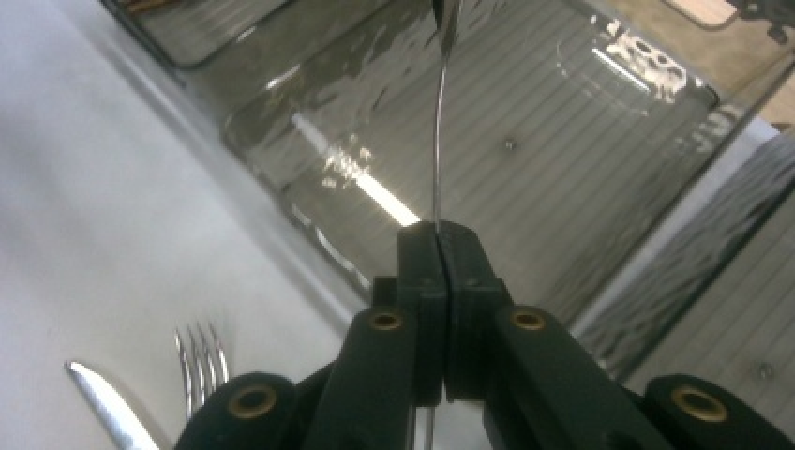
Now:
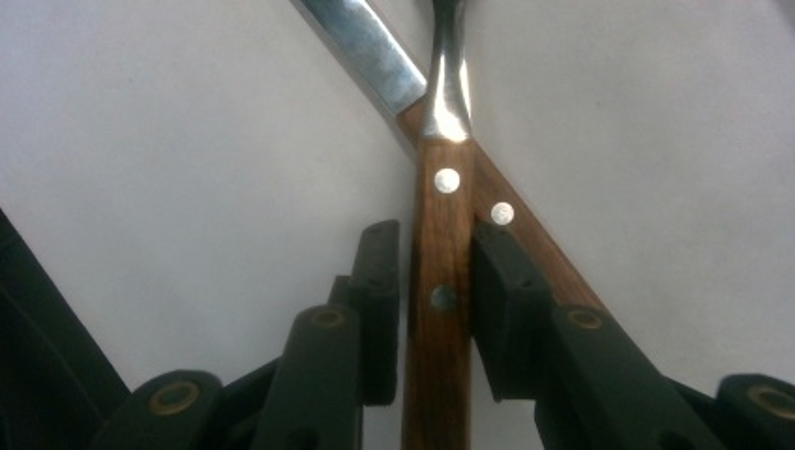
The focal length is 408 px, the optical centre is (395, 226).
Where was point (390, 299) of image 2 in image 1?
on the gripper
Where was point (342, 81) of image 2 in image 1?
out of view
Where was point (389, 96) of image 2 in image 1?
out of view
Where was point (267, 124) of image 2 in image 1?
out of view
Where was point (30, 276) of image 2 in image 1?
out of view
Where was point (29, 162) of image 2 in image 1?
out of view
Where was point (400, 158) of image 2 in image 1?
out of view
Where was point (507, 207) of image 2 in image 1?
out of view
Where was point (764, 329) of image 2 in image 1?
out of view
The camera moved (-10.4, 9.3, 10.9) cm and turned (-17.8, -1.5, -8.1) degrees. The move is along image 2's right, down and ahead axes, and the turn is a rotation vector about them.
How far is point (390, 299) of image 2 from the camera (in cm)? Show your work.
In image 1: it moves with the camera, so can't triangulate
Depth ≈ 6.9 cm
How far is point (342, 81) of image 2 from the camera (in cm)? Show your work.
In image 1: out of view, so can't triangulate
Depth ≈ 11.5 cm
